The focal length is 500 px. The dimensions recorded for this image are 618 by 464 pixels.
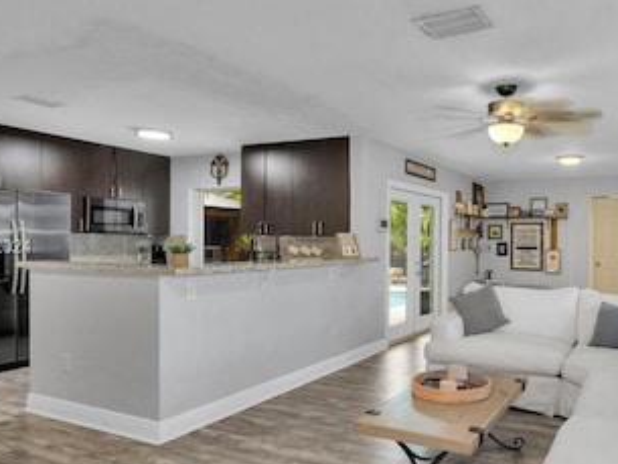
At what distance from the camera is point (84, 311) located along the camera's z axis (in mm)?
3891

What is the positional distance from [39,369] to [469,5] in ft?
12.6

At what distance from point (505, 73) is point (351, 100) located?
134cm

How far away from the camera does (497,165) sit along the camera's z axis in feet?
22.8

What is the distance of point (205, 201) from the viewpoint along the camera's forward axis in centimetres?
759

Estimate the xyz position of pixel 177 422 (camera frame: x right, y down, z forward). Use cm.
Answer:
(-79, 124, 350)

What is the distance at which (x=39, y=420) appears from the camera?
3.99m

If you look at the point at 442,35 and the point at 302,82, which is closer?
the point at 442,35

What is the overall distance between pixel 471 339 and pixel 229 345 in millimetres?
1847

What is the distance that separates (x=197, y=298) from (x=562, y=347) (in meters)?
2.69

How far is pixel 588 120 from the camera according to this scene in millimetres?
4121

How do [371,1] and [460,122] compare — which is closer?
[371,1]

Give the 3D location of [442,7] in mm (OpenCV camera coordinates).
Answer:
(652, -1065, 2336)

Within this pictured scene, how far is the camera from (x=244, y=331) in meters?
4.04

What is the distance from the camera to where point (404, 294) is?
6473mm

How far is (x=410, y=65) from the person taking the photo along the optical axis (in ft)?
10.4

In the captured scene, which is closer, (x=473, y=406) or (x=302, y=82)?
(x=473, y=406)

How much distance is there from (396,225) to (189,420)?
3.59 m

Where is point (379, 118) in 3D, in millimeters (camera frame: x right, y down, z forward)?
(696, -1036, 4619)

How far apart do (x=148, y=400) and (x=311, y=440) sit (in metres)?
1.07

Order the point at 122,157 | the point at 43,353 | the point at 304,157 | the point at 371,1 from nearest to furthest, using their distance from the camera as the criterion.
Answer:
1. the point at 371,1
2. the point at 43,353
3. the point at 304,157
4. the point at 122,157

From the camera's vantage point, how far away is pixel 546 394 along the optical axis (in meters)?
3.29

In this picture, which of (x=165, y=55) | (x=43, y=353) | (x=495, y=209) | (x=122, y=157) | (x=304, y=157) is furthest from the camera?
(x=495, y=209)
